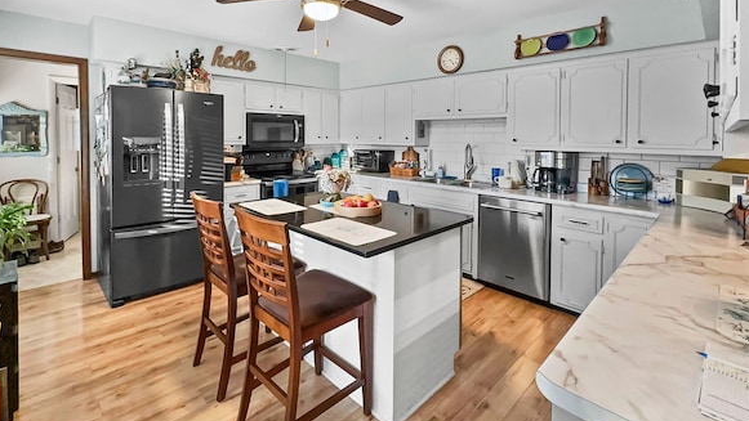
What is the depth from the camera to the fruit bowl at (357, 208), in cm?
227.3
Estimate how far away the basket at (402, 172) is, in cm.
460.2
